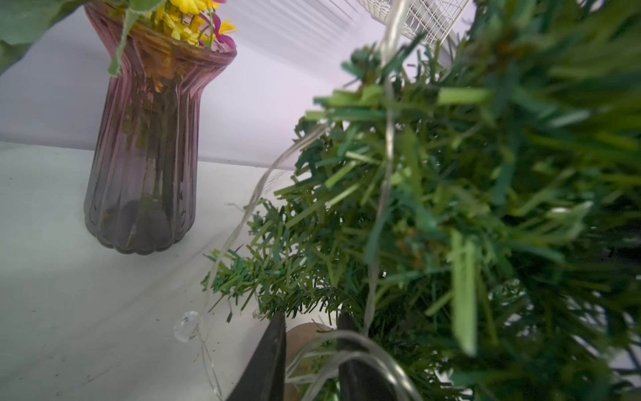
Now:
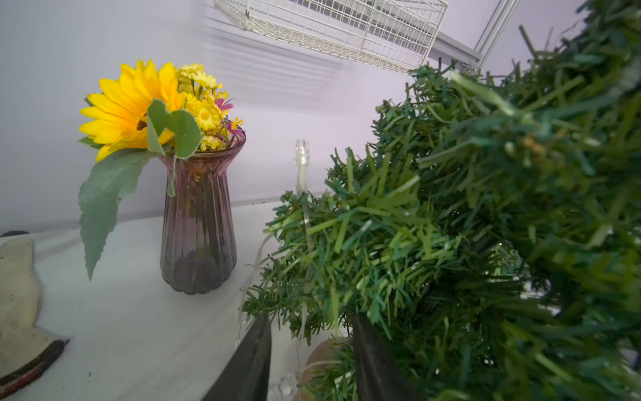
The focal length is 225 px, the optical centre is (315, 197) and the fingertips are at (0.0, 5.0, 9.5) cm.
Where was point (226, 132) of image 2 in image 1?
[210, 37]
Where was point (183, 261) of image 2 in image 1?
[119, 210]
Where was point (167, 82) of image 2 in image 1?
out of view
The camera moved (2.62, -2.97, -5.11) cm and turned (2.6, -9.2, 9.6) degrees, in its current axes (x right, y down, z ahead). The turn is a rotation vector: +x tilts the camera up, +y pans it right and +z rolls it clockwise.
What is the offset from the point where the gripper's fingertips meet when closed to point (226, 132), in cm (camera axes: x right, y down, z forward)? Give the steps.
Match in image 1: (210, 37)
Lens distortion: small
Without the rotation = (210, 37) rotated by (-2.6, 9.2, -9.6) degrees = (232, 76)
Shift in y = 76 - 132 = -56 px
Pixels from centre = 76 - 197 = -121 px
Depth = (focal length × move down - pixels from centre × move ahead) / shift = (225 × (-2.97) - (-121) × (-5.11)) / (-56) = (-668.25 - 618.31) / (-56) = -1286.56 / (-56) = 23.0 cm
Right of the camera ≈ -9.1 cm
Down from the camera ≈ -6.2 cm
From the fingertips = (right, down, depth) - fingertips = (-9.1, -6.2, 23.0) - (0.0, 5.0, 9.5) = (-9.1, -11.2, 13.5) cm
Is that point where the fingertips would close? no
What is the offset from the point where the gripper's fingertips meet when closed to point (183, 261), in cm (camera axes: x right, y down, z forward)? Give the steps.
Match in image 1: (119, 210)
Lens distortion: small, but non-square pixels can throw off triangulation
Depth ≈ 29.0 cm
Right of the camera ≈ -17.0 cm
Down from the camera ≈ 7.8 cm
From the fingertips = (right, down, depth) - fingertips = (-17.0, 7.8, 29.0) - (0.0, 5.0, 9.5) = (-17.0, 2.8, 19.5) cm
Is that point where the fingertips would close? no
